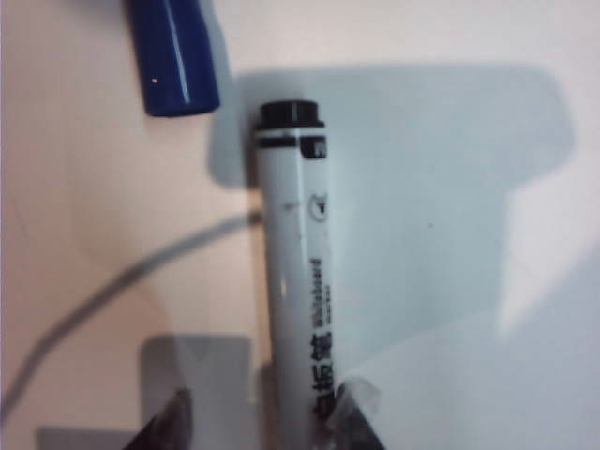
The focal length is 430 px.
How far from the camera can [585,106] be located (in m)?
0.097

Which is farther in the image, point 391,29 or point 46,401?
point 46,401

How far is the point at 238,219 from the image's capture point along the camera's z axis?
10.7 cm

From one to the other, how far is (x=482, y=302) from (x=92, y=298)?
0.332ft

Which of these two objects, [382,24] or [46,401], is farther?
[46,401]

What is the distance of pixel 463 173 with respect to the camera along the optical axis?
0.102 m

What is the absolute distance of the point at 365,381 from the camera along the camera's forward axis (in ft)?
0.371

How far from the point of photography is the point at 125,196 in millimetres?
108

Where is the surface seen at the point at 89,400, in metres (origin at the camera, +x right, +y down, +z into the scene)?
(-0.060, 0.050, 0.120)

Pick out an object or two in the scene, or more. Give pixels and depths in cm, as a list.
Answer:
- black marker [295,235]: 9.4 cm
- blue cap [173,56]: 9.0 cm

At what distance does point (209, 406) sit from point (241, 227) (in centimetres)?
5.1

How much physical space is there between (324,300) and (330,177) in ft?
0.097

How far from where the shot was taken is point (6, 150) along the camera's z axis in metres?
0.108

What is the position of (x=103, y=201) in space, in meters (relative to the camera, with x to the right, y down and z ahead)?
(-0.051, -0.006, 0.109)

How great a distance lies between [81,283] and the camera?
11.4 cm

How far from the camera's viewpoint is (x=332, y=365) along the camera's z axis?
101mm

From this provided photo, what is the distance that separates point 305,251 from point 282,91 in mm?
39
